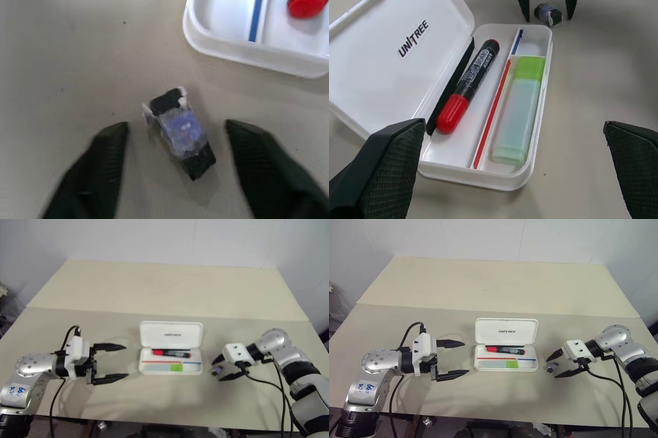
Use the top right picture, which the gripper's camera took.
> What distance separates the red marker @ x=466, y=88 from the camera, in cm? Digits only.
23.3
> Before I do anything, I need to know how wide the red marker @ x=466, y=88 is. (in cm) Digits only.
1.7
